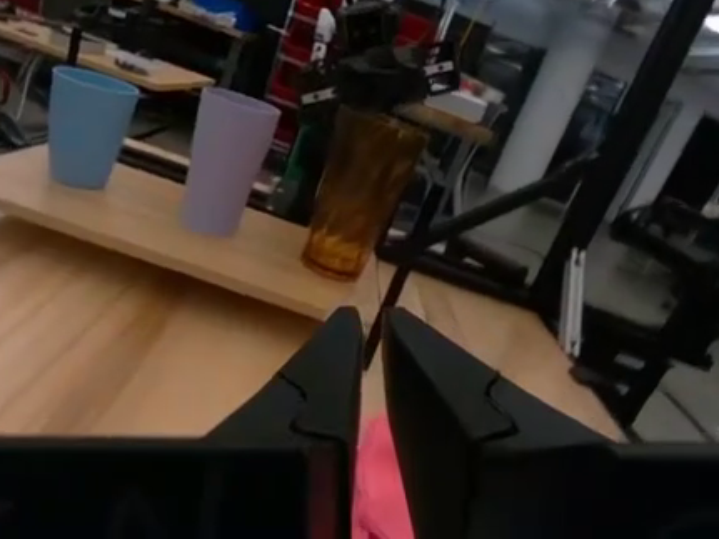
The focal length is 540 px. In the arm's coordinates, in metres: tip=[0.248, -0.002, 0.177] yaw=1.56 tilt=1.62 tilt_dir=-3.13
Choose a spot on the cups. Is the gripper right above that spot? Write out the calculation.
Cups: at (227, 156)
Where the gripper would land: below the picture
Error right in the picture ≈ -0.094 m
Error up in the picture ≈ 0.404 m
Picture right, in the arm's axes = (cos(yaw), sin(yaw)) = (cos(1.56), sin(1.56)) = (0.011, 1.000)
Picture up, in the arm's axes = (-sin(yaw), cos(yaw)) = (-1.000, 0.011)
Move = error right * picture right + error up * picture up = -0.094 * (0.011, 1.000) + 0.404 * (-1.000, 0.011) = (-0.405, -0.090) m
Target = tip + move = (0.248, -0.002) + (-0.405, -0.090) = (-0.157, -0.092) m
Length of the move = sqrt((-0.405)^2 + (-0.090)^2) = 0.415 m
Lined up (within 0.02 m)? 0.415 >= 0.02, so no
